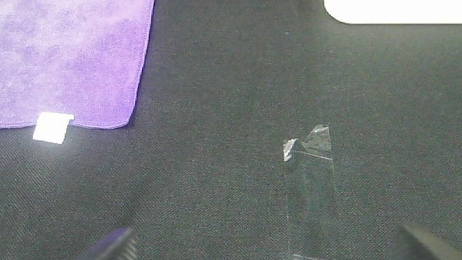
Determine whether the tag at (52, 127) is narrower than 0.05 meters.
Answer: yes
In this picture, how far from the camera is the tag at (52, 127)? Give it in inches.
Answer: 15.1
